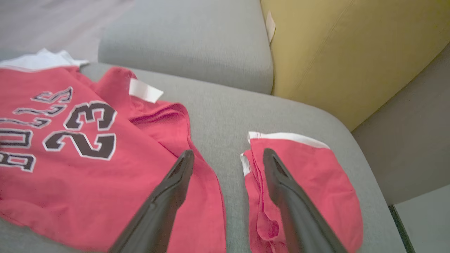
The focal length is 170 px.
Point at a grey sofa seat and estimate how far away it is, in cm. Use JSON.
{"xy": [197, 39], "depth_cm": 52.0}
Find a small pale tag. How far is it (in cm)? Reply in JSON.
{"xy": [142, 90], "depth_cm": 27.4}
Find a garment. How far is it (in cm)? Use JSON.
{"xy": [307, 155], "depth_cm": 25.6}
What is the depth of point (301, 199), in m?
0.07
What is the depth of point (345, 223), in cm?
21.0
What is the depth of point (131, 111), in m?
0.26
